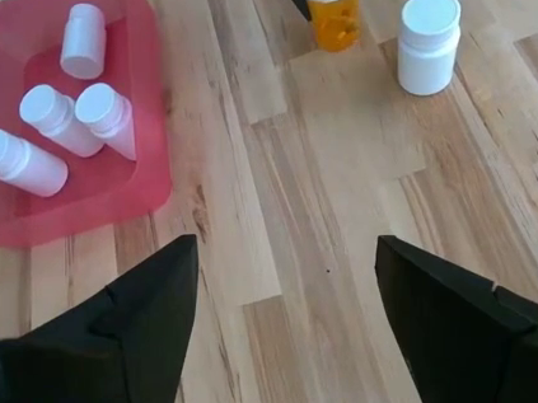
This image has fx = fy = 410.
An arrow drawn on the photo from the white pill bottle at (427,42) to the amber pill bottle at (336,14) points which way horizontally, right or left? Return JSON.
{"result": "left"}
Approaching the white pill bottle at (427,42) to sweep it apart from the amber pill bottle at (336,14): come at it from the right or left, in camera terms? Return JSON.
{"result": "left"}
